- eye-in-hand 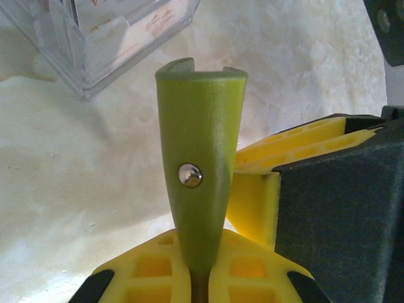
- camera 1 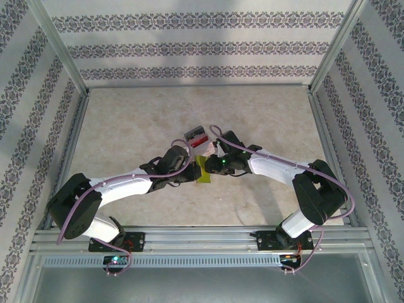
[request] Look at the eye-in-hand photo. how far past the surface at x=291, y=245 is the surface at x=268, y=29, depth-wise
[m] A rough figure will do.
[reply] ~0.17 m.
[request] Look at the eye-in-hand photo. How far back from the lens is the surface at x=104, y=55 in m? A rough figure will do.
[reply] ~0.12 m.
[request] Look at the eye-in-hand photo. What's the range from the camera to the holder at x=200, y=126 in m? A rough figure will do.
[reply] ~0.05 m.
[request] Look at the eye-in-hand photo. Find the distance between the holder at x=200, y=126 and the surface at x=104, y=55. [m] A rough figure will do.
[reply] ~0.10 m.
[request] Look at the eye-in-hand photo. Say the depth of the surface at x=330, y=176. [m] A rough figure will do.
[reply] ~0.07 m.
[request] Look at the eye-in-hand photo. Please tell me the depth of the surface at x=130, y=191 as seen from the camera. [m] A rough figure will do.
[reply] ~0.16 m.
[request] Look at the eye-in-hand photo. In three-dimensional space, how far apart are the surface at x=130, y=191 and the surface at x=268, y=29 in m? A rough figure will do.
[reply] ~0.21 m.
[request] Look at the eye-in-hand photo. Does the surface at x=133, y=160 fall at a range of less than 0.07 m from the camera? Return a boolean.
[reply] False
